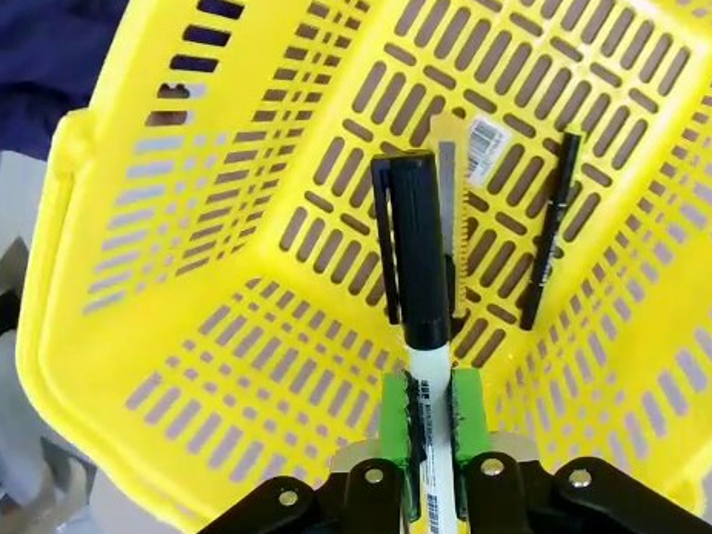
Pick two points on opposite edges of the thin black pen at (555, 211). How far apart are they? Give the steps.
Actual size ≈ 12.8 cm
Edge pixels: (526, 330), (575, 134)
Size in the image = √((575 − 526)² + (330 − 134)²) = 202 px
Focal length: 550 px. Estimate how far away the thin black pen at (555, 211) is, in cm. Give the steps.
Distance = focal length × actual size ÷ size in the image = 550 × 12.8 ÷ 202 = 34.9 cm
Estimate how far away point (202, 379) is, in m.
0.276
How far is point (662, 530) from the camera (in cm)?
8.5
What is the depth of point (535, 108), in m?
0.321
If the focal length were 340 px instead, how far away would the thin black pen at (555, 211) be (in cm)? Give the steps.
Distance = focal length × actual size ÷ size in the image = 340 × 12.8 ÷ 202 = 21.5 cm
